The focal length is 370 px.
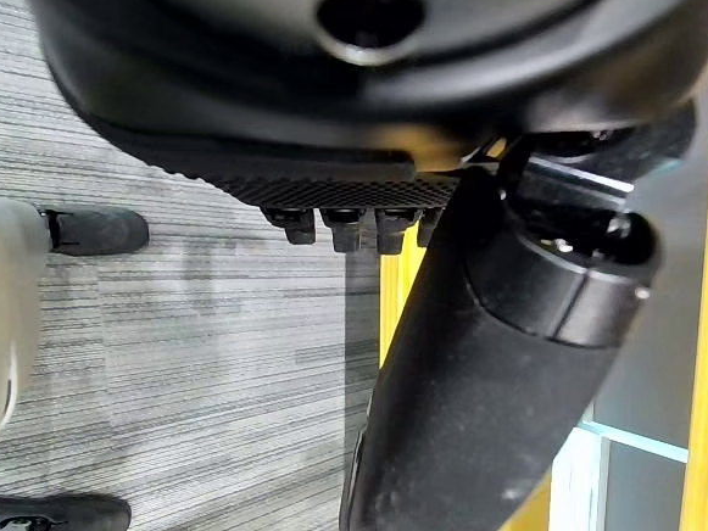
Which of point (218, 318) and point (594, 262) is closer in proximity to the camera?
point (594, 262)

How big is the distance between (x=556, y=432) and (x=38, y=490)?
696mm

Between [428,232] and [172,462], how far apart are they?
25.13 inches

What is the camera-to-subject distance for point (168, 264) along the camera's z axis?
57.8 centimetres

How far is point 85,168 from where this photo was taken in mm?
521

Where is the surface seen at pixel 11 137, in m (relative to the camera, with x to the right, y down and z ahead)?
(-0.423, -0.159, 0.483)

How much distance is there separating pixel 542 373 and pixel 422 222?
9.2cm

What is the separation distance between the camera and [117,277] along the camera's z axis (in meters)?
0.546

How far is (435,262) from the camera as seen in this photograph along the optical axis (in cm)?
8.6

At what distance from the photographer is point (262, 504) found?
690 millimetres

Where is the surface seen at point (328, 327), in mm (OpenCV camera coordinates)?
(-48, 123, 738)

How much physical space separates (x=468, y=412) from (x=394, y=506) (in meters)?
0.035

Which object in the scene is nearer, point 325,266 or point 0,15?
point 0,15

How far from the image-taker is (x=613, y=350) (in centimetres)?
7.4

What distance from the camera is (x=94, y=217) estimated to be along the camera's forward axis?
0.502 metres

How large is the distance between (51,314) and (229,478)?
0.383 meters

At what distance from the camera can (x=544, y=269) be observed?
0.069m

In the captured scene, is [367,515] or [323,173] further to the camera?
[367,515]

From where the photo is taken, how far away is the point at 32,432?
0.509 metres

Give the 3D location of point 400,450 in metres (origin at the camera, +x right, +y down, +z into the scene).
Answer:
(0.012, 0.047, 0.092)

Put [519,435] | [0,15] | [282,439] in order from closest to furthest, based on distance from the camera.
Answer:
[519,435], [0,15], [282,439]

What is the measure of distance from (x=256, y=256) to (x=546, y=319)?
611 millimetres

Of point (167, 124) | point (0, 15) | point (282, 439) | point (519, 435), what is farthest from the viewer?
point (282, 439)
